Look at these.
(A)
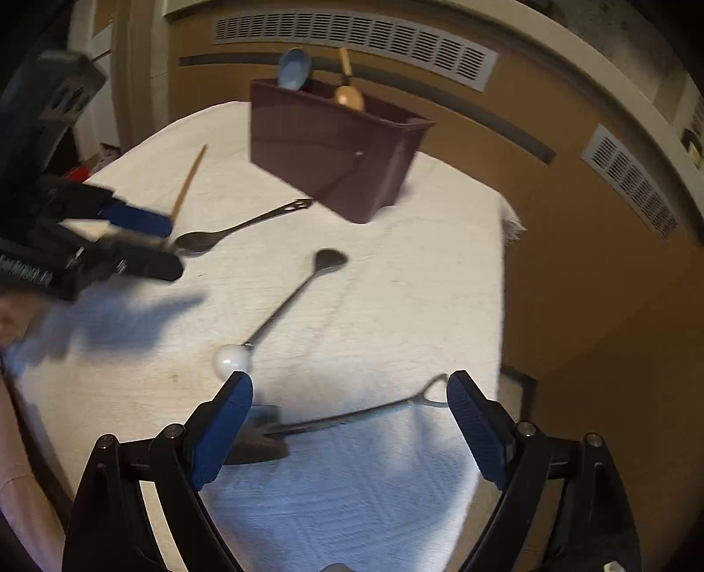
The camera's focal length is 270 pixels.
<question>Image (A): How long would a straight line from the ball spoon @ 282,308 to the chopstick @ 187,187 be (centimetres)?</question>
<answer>About 18.9 cm</answer>
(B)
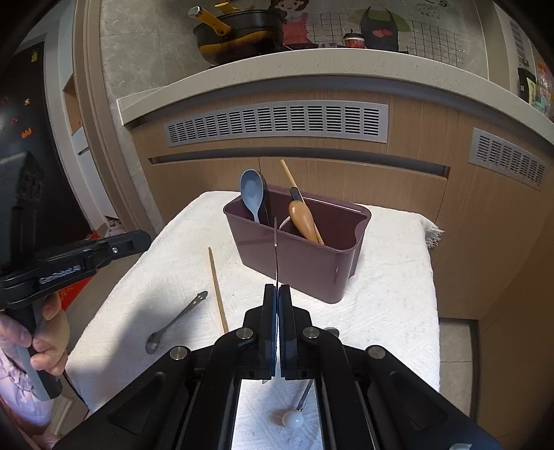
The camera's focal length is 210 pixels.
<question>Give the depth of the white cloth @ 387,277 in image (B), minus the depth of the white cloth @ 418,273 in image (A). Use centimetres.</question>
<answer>6.4 cm</answer>
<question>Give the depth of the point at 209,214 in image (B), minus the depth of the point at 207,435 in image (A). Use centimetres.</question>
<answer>41.8 cm</answer>
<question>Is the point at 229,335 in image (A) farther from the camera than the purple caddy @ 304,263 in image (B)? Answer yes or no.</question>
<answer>No</answer>
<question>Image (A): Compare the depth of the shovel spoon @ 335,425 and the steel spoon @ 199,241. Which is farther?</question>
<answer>The steel spoon</answer>
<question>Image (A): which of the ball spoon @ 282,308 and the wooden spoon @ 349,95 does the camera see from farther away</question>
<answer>The wooden spoon</answer>
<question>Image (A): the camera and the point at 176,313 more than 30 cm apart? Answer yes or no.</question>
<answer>No</answer>
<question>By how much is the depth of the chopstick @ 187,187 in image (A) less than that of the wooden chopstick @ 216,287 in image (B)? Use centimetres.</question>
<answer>8.2 cm</answer>
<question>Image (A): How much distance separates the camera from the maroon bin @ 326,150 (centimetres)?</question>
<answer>About 21.0 cm</answer>
